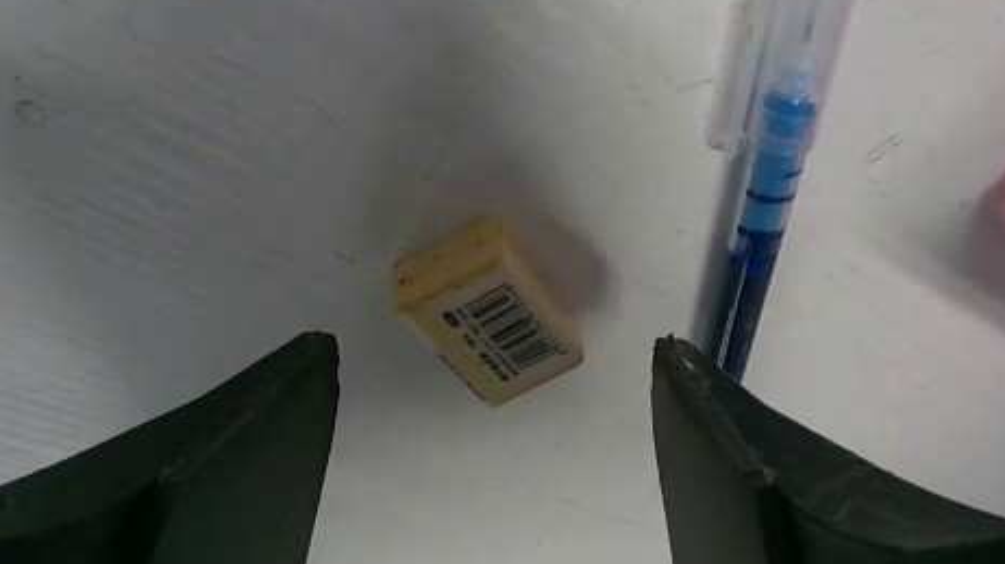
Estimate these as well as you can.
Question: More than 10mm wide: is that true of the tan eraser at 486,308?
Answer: Yes

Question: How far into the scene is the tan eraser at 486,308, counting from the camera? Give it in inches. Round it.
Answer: 6in or so.

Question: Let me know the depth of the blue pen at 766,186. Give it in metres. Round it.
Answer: The camera is 0.15m from the blue pen at 766,186.

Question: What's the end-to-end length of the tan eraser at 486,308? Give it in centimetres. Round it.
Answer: About 3cm.

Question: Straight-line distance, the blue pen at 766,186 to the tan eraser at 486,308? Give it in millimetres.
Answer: Best guess: 53mm.

